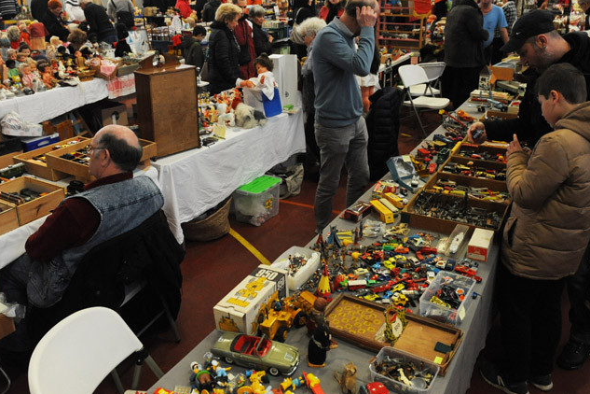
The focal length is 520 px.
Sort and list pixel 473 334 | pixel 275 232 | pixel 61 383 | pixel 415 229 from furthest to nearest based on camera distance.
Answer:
pixel 275 232 → pixel 415 229 → pixel 473 334 → pixel 61 383

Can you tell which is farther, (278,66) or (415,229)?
(278,66)

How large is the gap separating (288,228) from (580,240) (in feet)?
8.54

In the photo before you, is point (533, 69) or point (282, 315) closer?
point (282, 315)

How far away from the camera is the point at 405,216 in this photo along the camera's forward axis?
281 cm

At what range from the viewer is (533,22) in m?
2.63

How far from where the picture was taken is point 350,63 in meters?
3.28

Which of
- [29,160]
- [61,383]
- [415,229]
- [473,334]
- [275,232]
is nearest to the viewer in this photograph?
[61,383]

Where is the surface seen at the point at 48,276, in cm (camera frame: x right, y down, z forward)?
(-117, 38, 242)

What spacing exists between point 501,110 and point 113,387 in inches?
149

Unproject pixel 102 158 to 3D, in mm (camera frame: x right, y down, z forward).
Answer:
(-945, -190, 2508)

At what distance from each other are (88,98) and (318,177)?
8.80 ft

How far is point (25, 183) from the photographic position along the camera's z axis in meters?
3.12

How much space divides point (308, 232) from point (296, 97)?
147 centimetres

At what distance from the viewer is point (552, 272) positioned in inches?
92.1

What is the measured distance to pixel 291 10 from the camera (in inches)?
480

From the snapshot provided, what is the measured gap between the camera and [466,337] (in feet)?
6.61

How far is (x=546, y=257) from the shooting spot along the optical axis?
7.54 feet

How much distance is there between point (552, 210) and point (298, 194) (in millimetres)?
3210

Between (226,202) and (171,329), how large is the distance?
4.90 feet

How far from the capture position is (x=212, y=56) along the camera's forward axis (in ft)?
18.5

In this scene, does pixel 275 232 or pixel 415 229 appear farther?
pixel 275 232

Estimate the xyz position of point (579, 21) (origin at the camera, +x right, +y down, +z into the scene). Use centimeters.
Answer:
(505, -312, 923)
